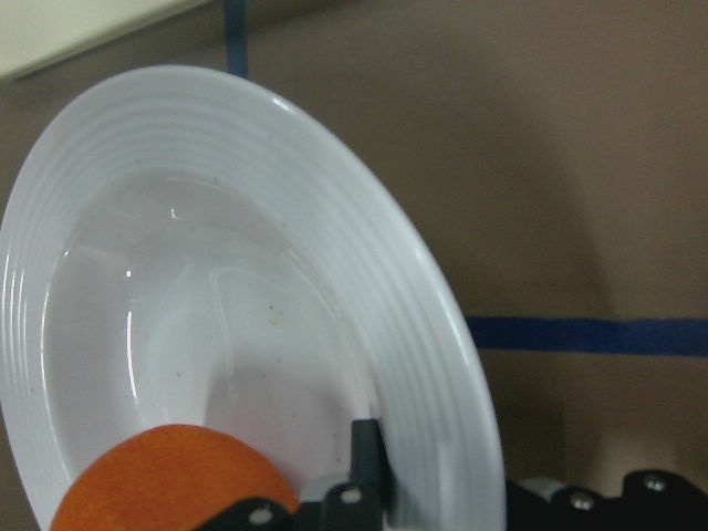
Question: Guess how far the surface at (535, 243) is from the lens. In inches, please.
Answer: 5.8 in

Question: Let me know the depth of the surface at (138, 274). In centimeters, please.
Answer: 20.4 cm

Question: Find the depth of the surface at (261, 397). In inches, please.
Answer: 7.4 in

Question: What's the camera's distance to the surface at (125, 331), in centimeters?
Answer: 21.4 cm

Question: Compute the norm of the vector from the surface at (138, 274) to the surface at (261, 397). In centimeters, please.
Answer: 7.0 cm

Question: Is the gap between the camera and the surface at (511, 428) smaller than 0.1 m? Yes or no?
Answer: no

